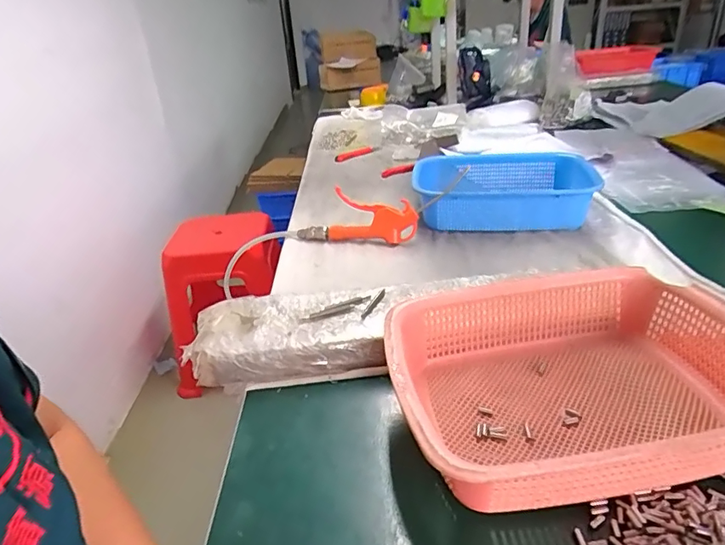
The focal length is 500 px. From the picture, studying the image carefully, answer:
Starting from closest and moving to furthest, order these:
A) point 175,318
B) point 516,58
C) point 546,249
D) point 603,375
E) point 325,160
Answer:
point 603,375, point 546,249, point 325,160, point 175,318, point 516,58

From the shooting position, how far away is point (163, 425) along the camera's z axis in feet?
5.788

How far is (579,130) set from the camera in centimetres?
132.3

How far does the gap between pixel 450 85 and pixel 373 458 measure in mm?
1424

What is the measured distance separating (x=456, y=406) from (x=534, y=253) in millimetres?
368

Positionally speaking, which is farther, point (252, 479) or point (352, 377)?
point (352, 377)

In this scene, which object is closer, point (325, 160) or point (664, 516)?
point (664, 516)

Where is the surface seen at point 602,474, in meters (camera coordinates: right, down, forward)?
(0.160, 0.135, 0.334)

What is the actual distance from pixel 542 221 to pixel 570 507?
532 millimetres

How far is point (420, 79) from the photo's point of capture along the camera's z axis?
1.734 meters

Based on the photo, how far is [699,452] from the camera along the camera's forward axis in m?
0.333

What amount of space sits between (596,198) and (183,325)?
3.723ft

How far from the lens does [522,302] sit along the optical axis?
1.634 ft

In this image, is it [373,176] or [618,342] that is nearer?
[618,342]

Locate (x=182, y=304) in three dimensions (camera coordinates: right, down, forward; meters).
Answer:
(-0.523, 0.093, 1.448)

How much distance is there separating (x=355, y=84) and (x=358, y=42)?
386 millimetres

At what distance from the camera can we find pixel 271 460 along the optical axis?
41.5 cm

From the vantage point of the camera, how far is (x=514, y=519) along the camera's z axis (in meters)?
0.357

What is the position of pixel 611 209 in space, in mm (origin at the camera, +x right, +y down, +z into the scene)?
(412, -104, 826)

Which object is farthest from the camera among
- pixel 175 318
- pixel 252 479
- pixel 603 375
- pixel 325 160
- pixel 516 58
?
pixel 516 58

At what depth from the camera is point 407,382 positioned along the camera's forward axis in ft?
1.256

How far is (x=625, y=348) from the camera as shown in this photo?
49.6 centimetres

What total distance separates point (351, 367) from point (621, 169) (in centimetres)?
81.3
